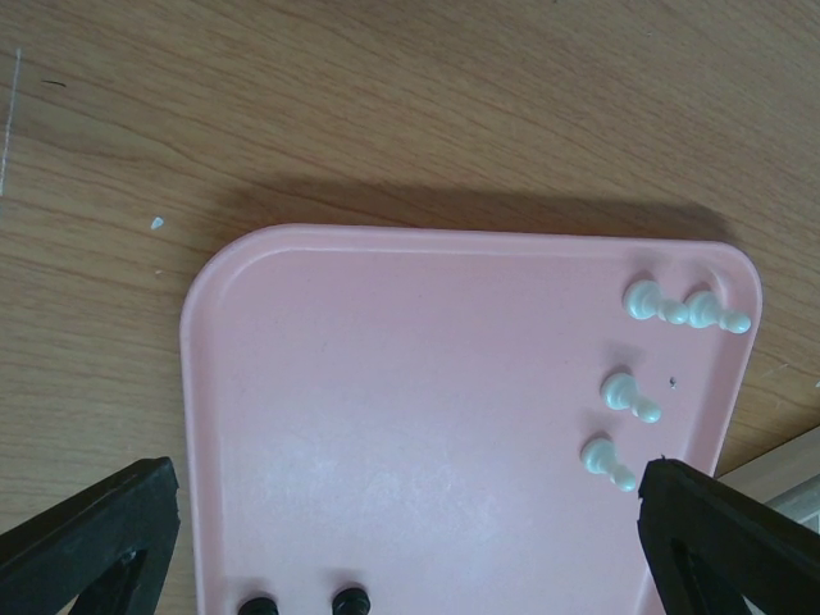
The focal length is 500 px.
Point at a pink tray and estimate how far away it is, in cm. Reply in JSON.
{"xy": [393, 406], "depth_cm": 18.5}
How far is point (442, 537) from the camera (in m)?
0.211
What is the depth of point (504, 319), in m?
0.186
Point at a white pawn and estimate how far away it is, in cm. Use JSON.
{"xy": [598, 458], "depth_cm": 21.4}
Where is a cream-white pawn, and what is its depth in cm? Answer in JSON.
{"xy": [645, 301], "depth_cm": 19.3}
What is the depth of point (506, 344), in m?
0.190
